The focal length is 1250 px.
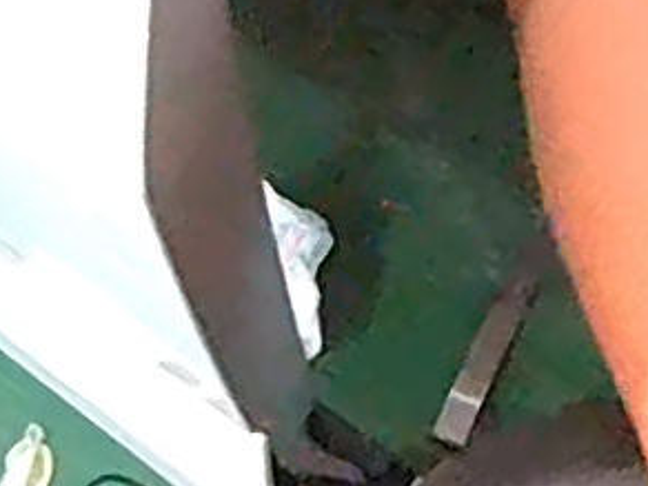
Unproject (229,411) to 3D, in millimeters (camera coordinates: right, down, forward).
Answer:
(-29, 52, 383)

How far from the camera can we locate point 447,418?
83.1 centimetres

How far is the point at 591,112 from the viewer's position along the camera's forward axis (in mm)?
292

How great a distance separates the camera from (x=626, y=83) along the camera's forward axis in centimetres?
28.3

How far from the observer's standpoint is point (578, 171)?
29.9 cm

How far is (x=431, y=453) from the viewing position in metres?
0.824

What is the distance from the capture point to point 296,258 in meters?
0.844

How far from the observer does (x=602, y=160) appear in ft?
0.960

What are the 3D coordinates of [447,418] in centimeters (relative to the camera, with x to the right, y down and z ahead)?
(8.1, 11.6, 83.1)

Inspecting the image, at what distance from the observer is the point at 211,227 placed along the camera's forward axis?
0.810 meters

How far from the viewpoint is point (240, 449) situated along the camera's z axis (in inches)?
14.86
